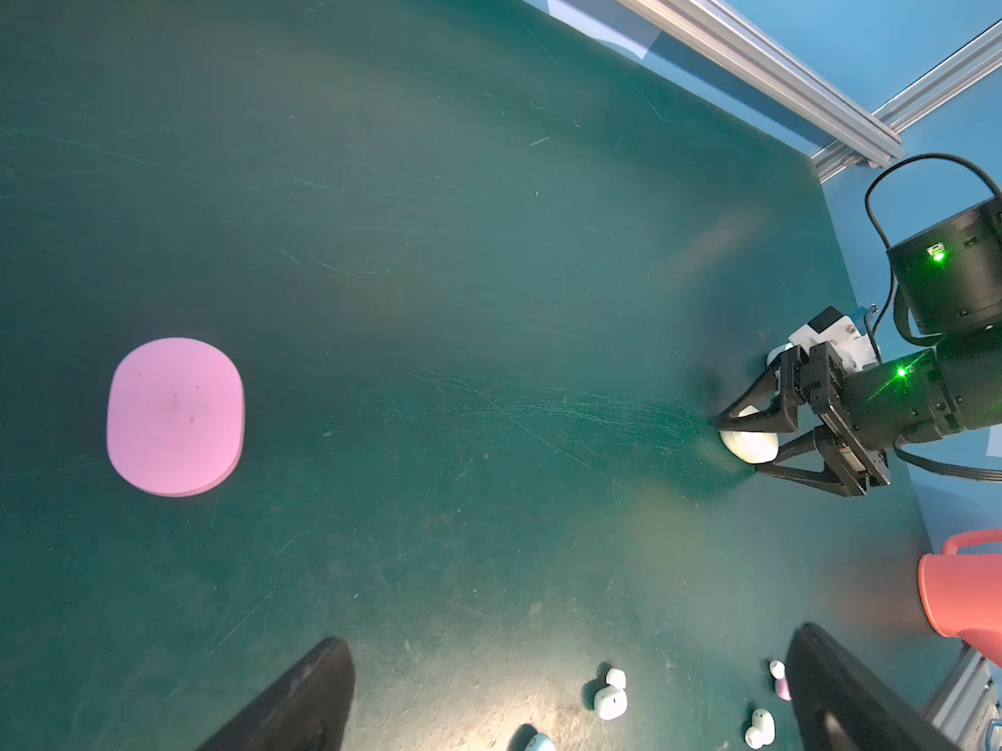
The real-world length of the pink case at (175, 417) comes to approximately 6 cm.
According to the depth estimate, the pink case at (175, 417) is 17 cm from the camera.
